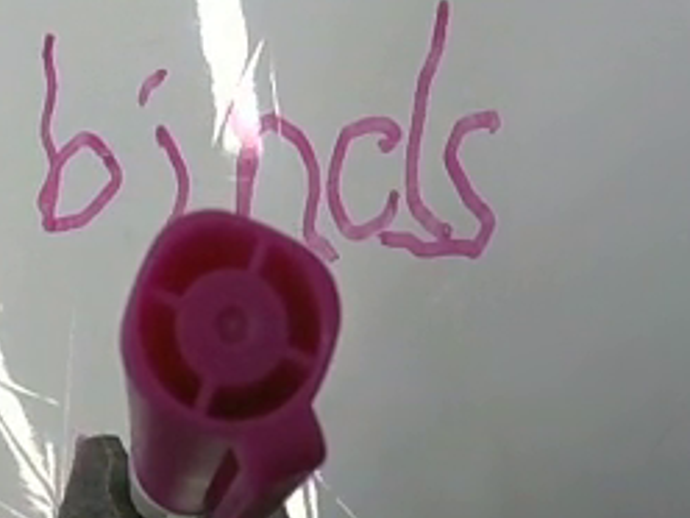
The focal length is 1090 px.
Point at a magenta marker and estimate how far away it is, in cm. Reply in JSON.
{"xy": [232, 321], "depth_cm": 6.2}
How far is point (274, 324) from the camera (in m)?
0.062
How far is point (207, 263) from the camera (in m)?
0.061
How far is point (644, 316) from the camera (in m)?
0.167
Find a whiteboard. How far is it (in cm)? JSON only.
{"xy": [652, 135], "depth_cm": 16.2}
